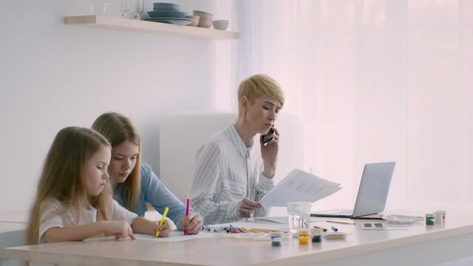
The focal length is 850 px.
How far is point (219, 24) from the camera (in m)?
5.109
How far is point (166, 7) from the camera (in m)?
4.754
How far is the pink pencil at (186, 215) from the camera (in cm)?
269.7
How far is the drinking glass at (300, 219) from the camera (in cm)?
265.6
